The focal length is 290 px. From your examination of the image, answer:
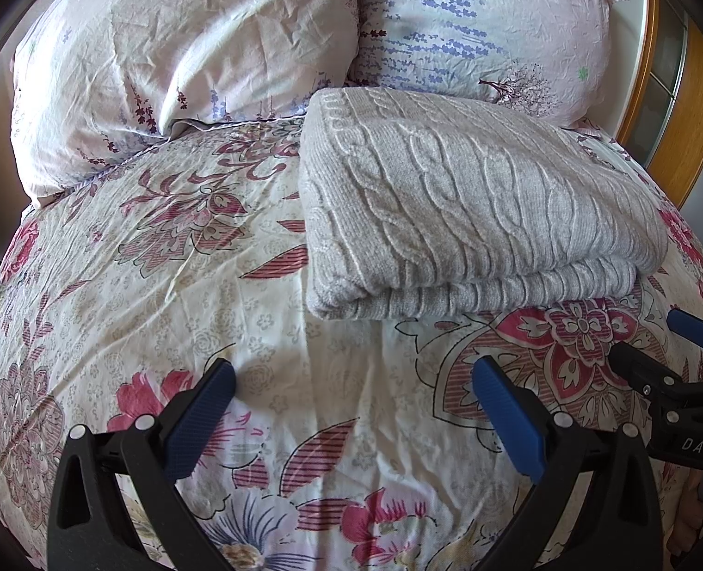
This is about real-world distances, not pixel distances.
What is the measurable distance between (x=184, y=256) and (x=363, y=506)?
0.157 metres

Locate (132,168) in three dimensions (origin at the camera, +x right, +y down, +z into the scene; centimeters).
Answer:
(-24.4, -12.9, 22.6)

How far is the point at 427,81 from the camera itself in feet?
0.851

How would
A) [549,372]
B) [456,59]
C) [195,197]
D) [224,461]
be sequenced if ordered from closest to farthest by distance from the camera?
1. [224,461]
2. [549,372]
3. [195,197]
4. [456,59]

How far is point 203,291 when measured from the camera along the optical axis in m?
0.134

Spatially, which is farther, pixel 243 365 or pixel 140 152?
pixel 140 152

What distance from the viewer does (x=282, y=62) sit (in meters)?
0.207

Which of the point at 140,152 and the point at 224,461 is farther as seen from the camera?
the point at 140,152

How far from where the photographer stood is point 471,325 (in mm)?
129

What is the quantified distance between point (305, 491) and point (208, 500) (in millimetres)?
41

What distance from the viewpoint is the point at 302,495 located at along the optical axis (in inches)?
3.33

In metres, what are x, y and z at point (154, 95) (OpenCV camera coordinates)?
(-0.223, -0.213, 0.205)

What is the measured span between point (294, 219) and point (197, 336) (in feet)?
0.289

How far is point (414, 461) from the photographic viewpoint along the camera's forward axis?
91 mm

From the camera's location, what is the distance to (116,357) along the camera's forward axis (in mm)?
108

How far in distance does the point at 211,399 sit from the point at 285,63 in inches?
11.21

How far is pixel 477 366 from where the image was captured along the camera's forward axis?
0.106 metres
